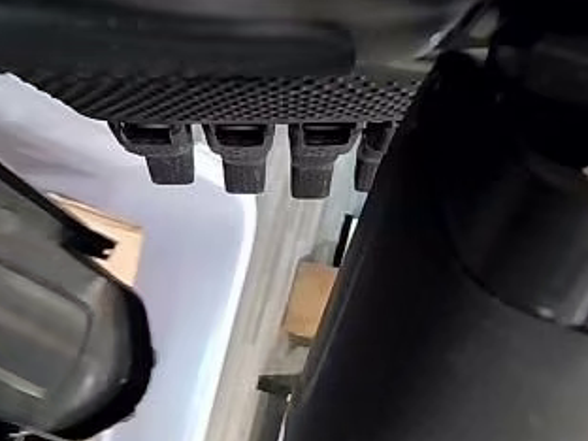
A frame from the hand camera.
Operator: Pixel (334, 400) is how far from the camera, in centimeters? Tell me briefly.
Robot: Pixel (334, 400) appears at a camera distance of 7.1 centimeters.
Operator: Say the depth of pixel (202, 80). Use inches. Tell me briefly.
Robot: Pixel (202, 80) appears at a camera distance of 3.7 inches.
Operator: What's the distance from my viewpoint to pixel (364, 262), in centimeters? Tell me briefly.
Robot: From the viewpoint of this photo, pixel (364, 262) is 6.7 centimeters away.
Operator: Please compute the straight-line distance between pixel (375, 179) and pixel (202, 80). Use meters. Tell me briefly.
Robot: The direct distance between pixel (375, 179) and pixel (202, 80) works out to 0.041 meters.
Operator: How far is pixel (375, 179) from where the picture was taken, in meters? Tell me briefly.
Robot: The distance from the camera to pixel (375, 179) is 0.068 meters.
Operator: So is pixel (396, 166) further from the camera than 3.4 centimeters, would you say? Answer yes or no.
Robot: yes
